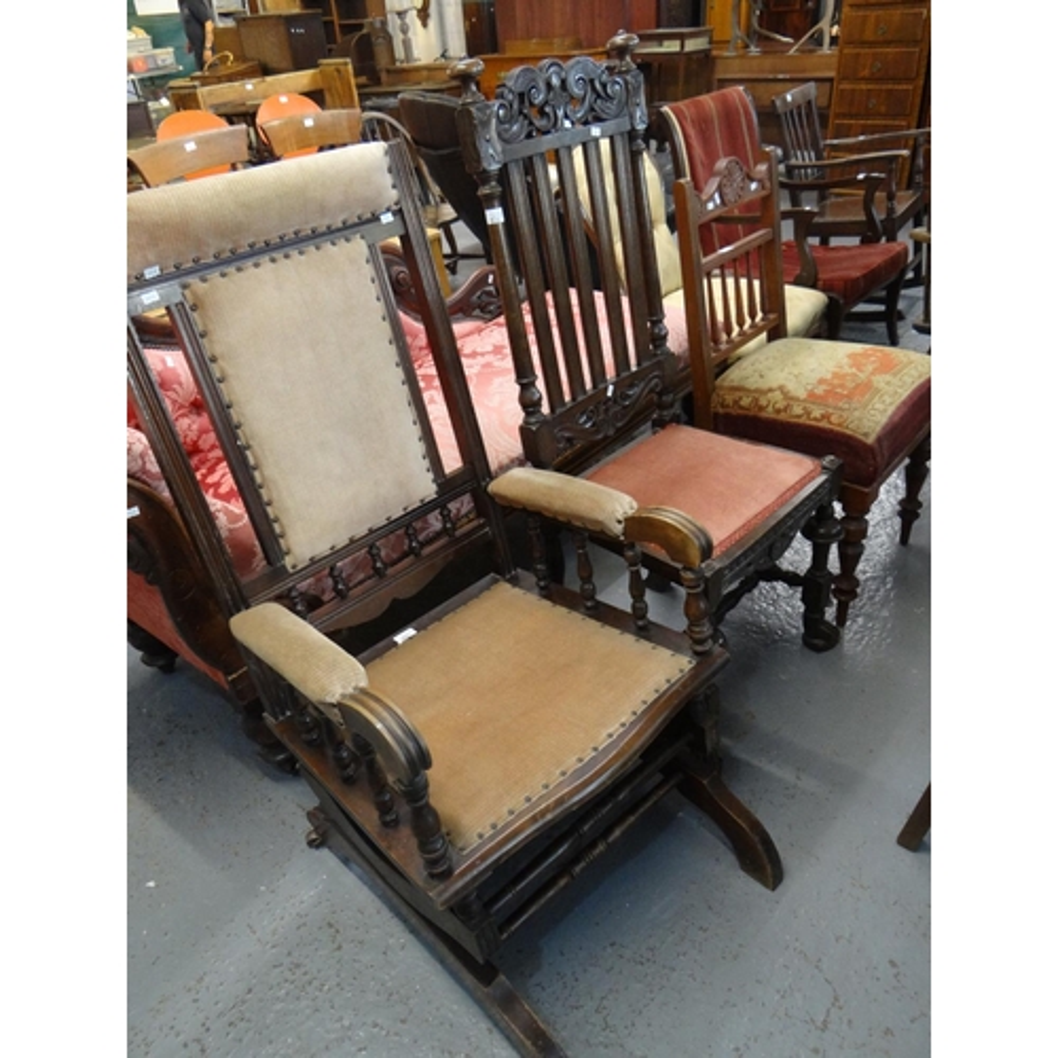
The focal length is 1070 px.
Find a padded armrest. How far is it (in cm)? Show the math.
Position in the image: (604, 513)
Edges: (496, 479), (712, 546)
Span in the image = sqrt((712 - 496)**2 + (546 - 479)**2) = 226 px
Actual span ~ 35.0 cm
Distance = focal length * actual span / span in the image = 1070 * 35.0 / 226 = 165.7 cm
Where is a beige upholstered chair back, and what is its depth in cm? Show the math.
Position in the image: (297, 335)
Edges: (246, 174), (360, 534)
Span in the image = sqrt((360 - 246)**2 + (534 - 174)**2) = 378 px
Actual span ~ 57.7 cm
Distance = focal length * actual span / span in the image = 1070 * 57.7 / 378 = 163.3 cm
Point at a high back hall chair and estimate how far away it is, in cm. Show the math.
Position in the image: (623, 331)
Edges: (479, 60), (813, 648)
Span in the image = sqrt((813 - 479)**2 + (648 - 60)**2) = 676 px
Actual span ~ 125.3 cm
Distance = focal length * actual span / span in the image = 1070 * 125.3 / 676 = 198.3 cm
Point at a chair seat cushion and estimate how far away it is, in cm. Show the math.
Position in the image: (519, 705)
Edges: (426, 739), (680, 654)
Span in the image = sqrt((680 - 426)**2 + (739 - 654)**2) = 268 px
Actual span ~ 40.3 cm
Distance = focal length * actual span / span in the image = 1070 * 40.3 / 268 = 160.9 cm
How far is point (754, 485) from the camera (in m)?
1.965
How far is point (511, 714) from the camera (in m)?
1.582
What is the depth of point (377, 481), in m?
1.753
